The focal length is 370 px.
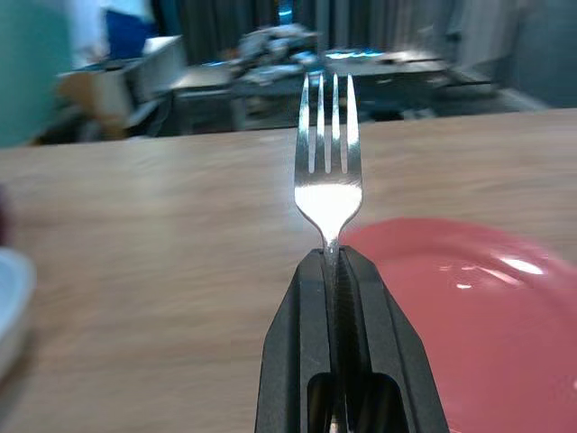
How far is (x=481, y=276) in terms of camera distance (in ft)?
0.883

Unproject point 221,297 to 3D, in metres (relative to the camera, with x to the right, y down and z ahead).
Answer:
(-0.051, 0.064, 0.275)

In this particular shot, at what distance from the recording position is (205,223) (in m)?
0.364

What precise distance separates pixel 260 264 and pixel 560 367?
0.208 metres

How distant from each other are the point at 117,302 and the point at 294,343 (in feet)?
0.807

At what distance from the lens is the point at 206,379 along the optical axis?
0.216m

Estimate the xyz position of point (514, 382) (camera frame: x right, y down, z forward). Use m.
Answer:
(0.124, 0.094, 0.200)

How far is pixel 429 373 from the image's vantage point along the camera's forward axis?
69 mm

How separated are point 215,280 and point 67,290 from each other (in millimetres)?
118

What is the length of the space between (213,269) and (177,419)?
12.4 centimetres

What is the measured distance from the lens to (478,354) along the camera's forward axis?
8.51 inches

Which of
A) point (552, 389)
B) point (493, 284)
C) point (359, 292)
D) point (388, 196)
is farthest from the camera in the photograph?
point (388, 196)

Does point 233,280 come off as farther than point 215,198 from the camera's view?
No

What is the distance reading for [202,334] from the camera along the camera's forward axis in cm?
24.7

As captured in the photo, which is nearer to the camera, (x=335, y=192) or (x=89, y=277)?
(x=335, y=192)

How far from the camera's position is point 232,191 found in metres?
0.414

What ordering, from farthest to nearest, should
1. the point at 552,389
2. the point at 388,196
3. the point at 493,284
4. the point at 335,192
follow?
the point at 388,196 > the point at 493,284 > the point at 552,389 > the point at 335,192

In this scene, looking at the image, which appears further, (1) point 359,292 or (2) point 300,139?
(2) point 300,139

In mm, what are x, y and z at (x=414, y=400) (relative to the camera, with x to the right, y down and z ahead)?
(23, 34, 66)

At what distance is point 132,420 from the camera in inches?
7.83

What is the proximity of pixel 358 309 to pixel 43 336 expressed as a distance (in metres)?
0.262

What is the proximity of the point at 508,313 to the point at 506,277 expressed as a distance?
0.117 ft

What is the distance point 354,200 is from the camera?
0.121 m
